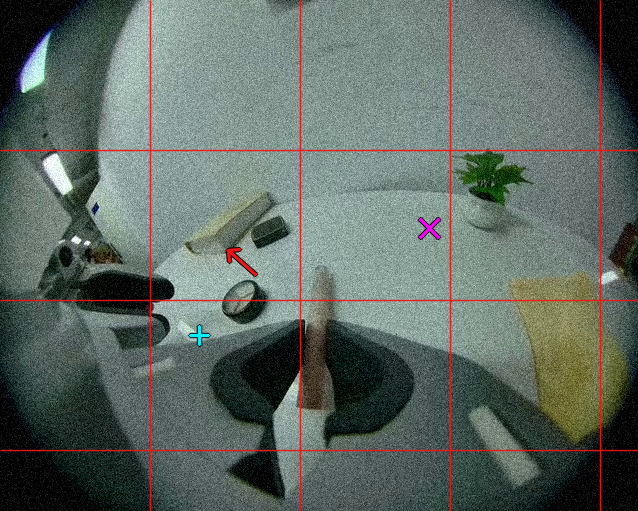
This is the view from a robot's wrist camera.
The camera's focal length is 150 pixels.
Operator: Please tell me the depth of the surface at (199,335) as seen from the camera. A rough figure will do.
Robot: 144 mm.
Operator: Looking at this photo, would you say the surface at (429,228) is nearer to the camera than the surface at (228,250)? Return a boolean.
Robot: True
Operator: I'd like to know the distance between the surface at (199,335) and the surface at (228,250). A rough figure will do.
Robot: 183 mm.
